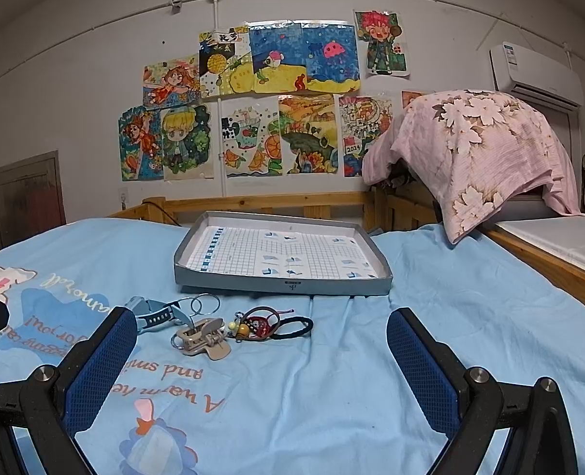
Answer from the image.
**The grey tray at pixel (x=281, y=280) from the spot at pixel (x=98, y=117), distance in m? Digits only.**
1.461

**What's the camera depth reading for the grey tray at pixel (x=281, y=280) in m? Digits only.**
0.438

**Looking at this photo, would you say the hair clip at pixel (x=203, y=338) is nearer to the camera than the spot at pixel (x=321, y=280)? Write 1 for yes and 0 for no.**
1

